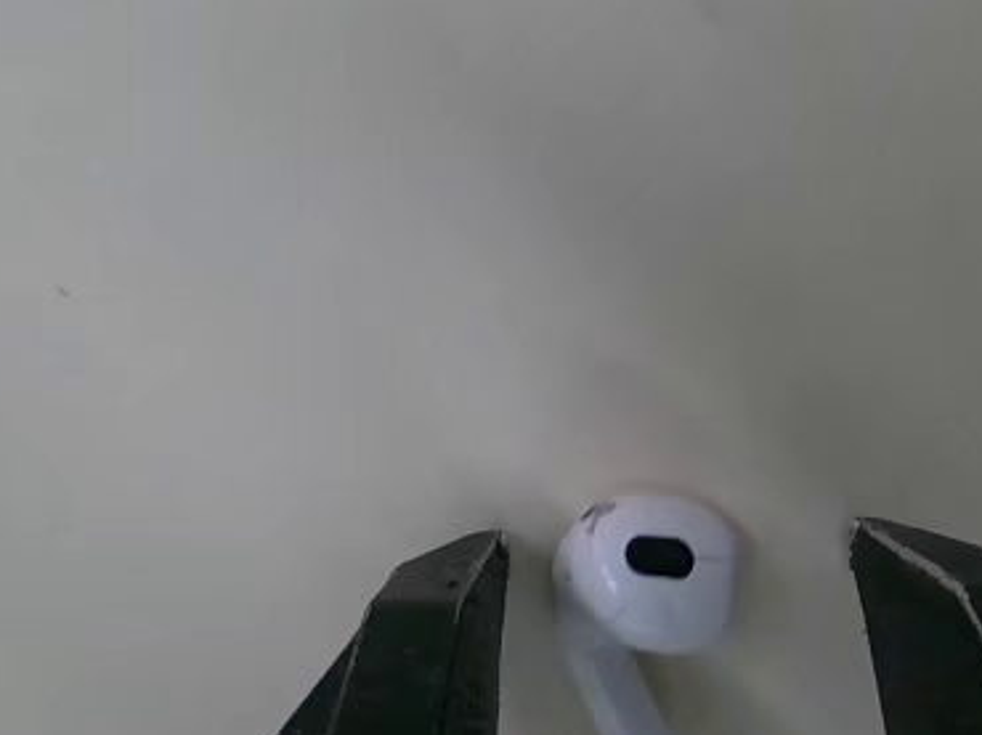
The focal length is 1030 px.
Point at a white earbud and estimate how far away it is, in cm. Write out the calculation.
Pixel: (643, 571)
Opposite edges: (561, 644), (707, 644)
Size in pixels = 707 − 561 = 146 px
Real size ≈ 1.5 cm
Distance = focal length × real size / size in pixels = 1030 × 1.5 / 146 = 10.6 cm
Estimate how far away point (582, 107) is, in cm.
9.3
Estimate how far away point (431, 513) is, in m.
0.106
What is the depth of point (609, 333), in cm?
9.9
